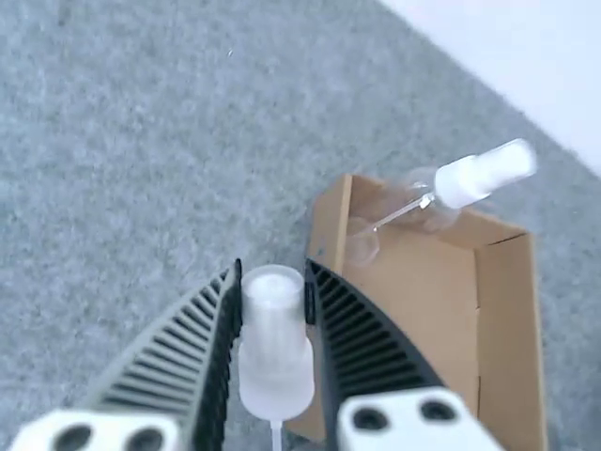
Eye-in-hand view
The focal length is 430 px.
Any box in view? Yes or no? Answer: Yes
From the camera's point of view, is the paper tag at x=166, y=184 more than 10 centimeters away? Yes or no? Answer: Paper tag not visible
